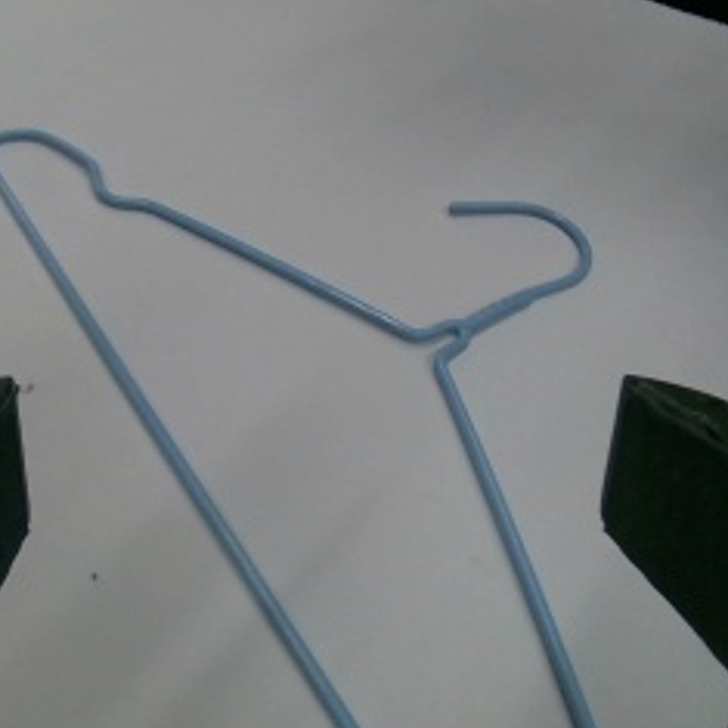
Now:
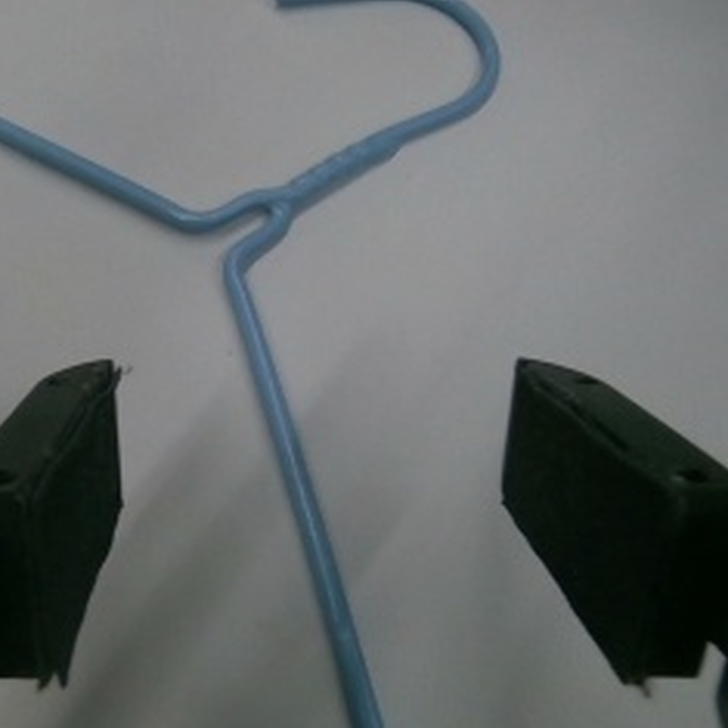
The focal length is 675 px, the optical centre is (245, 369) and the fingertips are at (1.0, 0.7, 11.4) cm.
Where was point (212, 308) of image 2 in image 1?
[428, 385]
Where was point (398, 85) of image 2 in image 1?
[528, 264]
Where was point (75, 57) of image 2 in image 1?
[331, 233]
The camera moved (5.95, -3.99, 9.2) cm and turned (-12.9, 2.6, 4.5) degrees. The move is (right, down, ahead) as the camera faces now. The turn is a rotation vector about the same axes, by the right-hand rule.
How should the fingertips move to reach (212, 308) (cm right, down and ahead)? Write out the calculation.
Match in image 1: (428, 385)
Lens distortion: small
Corrected for the turn = (428, 385) rotated by (12.9, -2.6, -4.5) degrees = (394, 218)
Disparity in x = 394 - 212 = 182 px
Pixels from centre = 394 - 245 = 149 px
Depth = (focal length · move right - pixels from centre · move ahead) / disparity = (675 · 5.95 - 149 · 9.2) / 182 = (4016.25 - 1370.8) / 182 = 2645.45 / 182 = 14.5 cm
Right of the camera = (x - centre x) · depth / focal length = (212 - 245) · 14.5 / 675 = -0.7 cm
Down from the camera = (y - centre y) · depth / focal length = (308 - 369) · 14.5 / 675 = -1.3 cm
From the fingertips = (right, down, depth) - fingertips = (-0.7, -1.3, 14.5) - (1.0, 0.7, 11.4) = (-1.7, -2.0, 3.1) cm
Between the fingers? no
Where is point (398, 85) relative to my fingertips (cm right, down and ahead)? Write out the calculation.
Match in image 1: (528, 264)
Lens distortion: small
Corrected for the turn = (528, 264) rotated by (12.9, -2.6, -4.5) degrees = (494, 81)
Disparity in x = 494 - 398 = 96 px
Pixels from centre = 494 - 245 = 249 px
Depth = (focal length · move right - pixels from centre · move ahead) / disparity = (675 · 5.95 - 249 · 9.2) / 96 = (4016.25 - 2290.8) / 96 = 1725.45 / 96 = 18.0 cm
Right of the camera = (x - centre x) · depth / focal length = (398 - 245) · 18.0 / 675 = 4.1 cm
Down from the camera = (y - centre y) · depth / focal length = (85 - 369) · 18.0 / 675 = -7.6 cm
From the fingertips = (right, down, depth) - fingertips = (4.1, -7.6, 18.0) - (1.0, 0.7, 11.4) = (3.1, -8.3, 6.6) cm
Between the fingers? no
